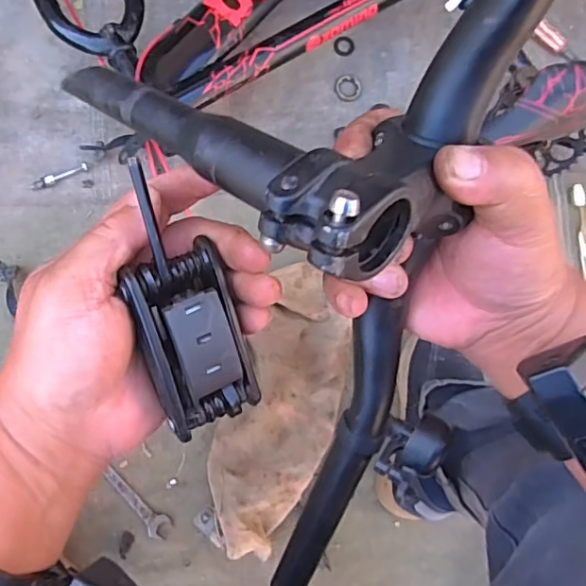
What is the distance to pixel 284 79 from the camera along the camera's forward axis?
2.642 ft

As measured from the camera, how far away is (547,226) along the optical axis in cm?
24.7

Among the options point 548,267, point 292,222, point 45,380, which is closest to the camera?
point 292,222

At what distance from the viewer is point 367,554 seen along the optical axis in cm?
77.7

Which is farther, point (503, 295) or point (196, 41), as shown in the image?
point (196, 41)

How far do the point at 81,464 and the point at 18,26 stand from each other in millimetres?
690

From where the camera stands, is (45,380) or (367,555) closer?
(45,380)

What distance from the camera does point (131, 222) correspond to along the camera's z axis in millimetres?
240

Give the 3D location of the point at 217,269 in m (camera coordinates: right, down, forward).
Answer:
(-0.036, -0.011, 0.253)

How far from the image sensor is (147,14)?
2.435ft

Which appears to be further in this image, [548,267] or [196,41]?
[196,41]

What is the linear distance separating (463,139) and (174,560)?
2.139ft

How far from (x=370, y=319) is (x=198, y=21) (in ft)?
1.82

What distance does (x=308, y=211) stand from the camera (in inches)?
7.57

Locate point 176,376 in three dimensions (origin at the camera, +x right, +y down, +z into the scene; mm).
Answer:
(-54, 37, 251)

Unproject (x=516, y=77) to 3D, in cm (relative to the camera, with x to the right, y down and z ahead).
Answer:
(26.9, -27.0, 74.2)

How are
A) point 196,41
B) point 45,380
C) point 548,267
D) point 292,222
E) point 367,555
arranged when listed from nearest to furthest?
point 292,222, point 45,380, point 548,267, point 196,41, point 367,555

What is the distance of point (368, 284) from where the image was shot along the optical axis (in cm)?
26.8

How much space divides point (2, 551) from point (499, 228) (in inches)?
9.58

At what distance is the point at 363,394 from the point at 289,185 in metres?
0.15

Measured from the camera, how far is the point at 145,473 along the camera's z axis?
0.71 meters

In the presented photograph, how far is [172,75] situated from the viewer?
0.69 meters

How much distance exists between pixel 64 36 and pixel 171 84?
0.15 m
